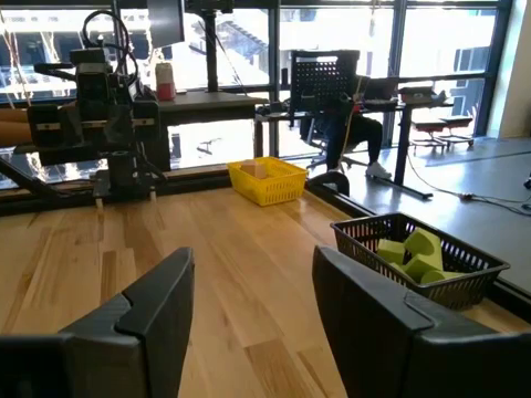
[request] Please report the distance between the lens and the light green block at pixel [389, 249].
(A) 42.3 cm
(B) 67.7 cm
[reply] A
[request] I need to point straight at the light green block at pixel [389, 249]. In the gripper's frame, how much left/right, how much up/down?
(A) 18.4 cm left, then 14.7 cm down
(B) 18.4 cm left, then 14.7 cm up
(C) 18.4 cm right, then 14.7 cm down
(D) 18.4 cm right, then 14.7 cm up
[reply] C
